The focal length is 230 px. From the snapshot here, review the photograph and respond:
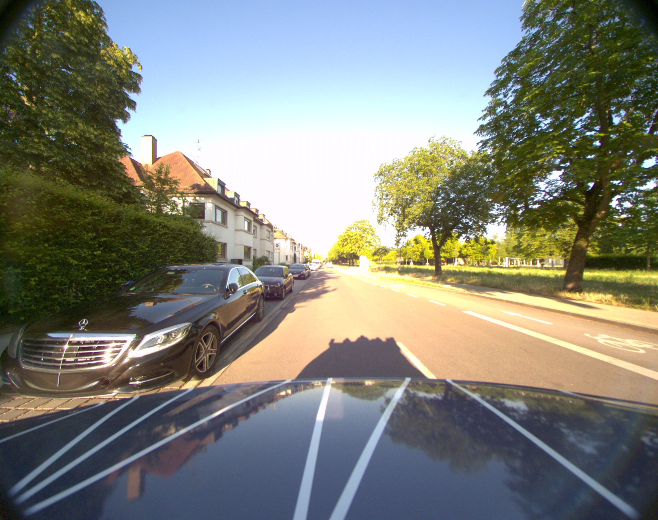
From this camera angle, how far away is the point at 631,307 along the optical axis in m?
6.61

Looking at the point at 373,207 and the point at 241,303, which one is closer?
the point at 241,303

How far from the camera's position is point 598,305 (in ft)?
23.5

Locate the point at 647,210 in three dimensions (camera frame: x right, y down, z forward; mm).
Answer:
(11752, -1944, 8568)

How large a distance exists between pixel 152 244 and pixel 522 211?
44.0 feet

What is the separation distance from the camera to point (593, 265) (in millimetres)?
34316

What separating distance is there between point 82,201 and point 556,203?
16.6m

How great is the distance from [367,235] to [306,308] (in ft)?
159

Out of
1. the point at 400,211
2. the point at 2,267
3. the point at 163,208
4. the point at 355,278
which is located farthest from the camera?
the point at 355,278

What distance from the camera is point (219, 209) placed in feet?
65.7

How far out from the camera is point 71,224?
5.16 meters

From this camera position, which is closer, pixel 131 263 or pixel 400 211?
pixel 131 263

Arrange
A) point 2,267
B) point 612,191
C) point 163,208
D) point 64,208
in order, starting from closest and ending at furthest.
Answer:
point 2,267
point 64,208
point 612,191
point 163,208

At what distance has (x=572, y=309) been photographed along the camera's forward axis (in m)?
6.97

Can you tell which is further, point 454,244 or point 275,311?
point 454,244

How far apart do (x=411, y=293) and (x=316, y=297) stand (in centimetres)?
484

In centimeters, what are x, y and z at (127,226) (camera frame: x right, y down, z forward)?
(-609, -110, 696)

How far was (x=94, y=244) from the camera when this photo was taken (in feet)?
18.8

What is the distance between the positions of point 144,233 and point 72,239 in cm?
239

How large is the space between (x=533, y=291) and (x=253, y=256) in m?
25.2

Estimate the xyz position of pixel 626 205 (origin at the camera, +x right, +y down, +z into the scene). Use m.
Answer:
(11.34, -2.20, 8.84)

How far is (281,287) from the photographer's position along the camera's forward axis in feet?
31.4

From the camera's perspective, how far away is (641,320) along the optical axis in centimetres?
555
